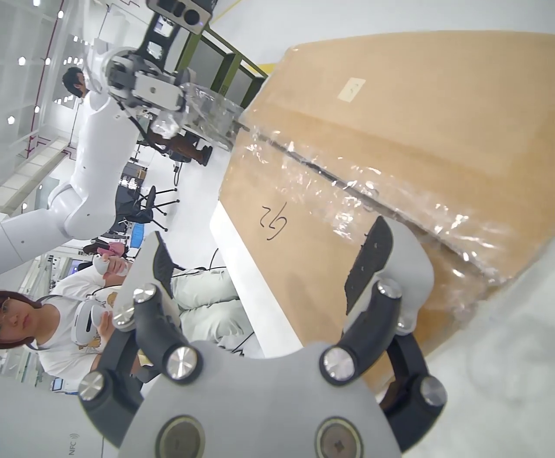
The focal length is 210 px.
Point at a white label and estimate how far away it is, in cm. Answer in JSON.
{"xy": [353, 85], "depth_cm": 15.9}
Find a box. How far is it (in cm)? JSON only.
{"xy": [436, 129], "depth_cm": 10.9}
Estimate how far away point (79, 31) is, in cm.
423.4
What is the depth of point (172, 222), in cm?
314.7
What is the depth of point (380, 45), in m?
0.146
